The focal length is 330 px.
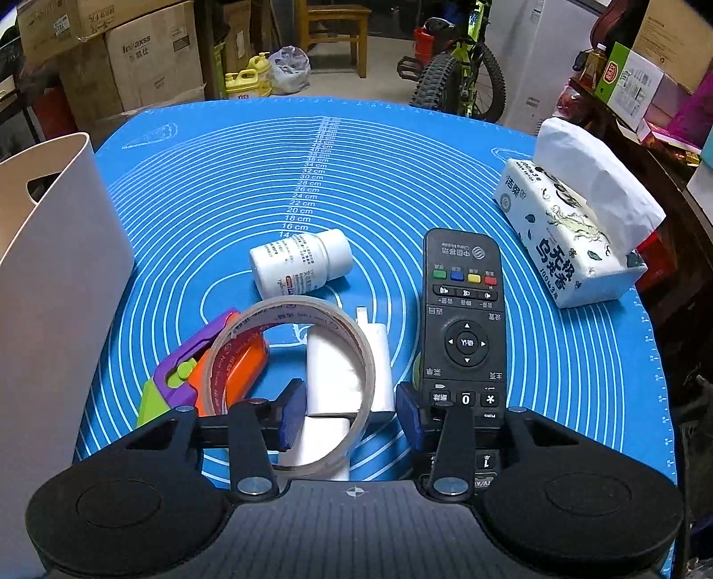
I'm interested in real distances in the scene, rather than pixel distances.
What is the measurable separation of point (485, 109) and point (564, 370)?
4.622 feet

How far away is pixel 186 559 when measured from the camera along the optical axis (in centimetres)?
3.5

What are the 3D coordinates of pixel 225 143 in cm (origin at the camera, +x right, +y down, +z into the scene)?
(-14.9, -19.5, 32.5)

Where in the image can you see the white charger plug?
(379, 356)

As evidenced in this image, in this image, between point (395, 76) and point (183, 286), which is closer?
point (183, 286)

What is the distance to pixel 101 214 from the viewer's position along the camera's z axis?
16.4 cm

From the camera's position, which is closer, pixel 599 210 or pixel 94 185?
pixel 94 185

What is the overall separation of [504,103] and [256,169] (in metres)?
1.256

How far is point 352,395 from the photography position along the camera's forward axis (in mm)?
157

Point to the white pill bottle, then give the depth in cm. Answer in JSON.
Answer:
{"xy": [299, 265], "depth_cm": 19.5}

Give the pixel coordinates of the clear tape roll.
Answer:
(285, 312)

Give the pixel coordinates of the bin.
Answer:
[54,267]

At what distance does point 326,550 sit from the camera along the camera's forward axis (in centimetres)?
4.2

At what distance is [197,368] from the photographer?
0.171 meters

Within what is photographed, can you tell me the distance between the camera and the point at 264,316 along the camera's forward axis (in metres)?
0.162

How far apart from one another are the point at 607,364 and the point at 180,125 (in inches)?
21.68

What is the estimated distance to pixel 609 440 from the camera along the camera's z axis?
6.87 inches

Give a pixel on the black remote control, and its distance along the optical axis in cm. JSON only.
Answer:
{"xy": [466, 312], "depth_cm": 17.3}

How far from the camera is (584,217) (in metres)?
0.210

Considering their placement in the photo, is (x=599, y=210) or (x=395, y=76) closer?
(x=599, y=210)

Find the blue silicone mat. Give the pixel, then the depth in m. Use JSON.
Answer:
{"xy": [312, 156], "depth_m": 0.311}

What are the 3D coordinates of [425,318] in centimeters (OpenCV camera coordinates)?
(3.7, 0.3, 17.2)

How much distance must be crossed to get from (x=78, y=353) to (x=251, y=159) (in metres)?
0.248
